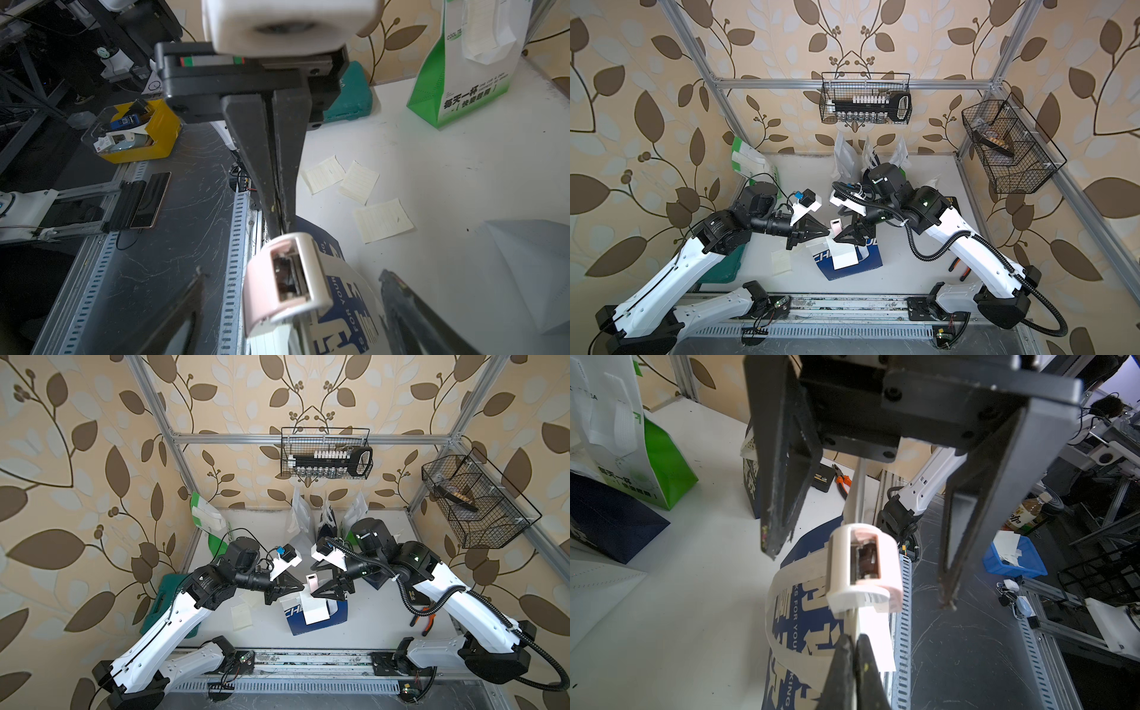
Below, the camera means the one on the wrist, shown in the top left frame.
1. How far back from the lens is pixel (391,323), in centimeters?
9.0
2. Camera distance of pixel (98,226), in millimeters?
583
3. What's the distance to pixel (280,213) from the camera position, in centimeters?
13.4
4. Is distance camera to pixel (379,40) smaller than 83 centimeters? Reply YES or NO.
YES.
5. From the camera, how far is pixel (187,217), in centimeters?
55.0
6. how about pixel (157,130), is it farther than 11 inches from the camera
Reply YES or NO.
YES.
